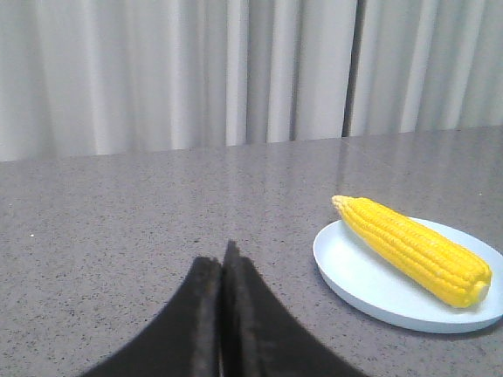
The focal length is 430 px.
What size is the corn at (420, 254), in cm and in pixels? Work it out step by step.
Actual size ≈ 17.6 cm
Endpoints: (332, 201), (485, 293)
Size in pixels = sqrt((485 - 332)^2 + (293 - 201)^2) = 179 px
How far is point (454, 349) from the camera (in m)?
0.332
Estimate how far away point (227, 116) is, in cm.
81.0
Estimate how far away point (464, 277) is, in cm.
35.8
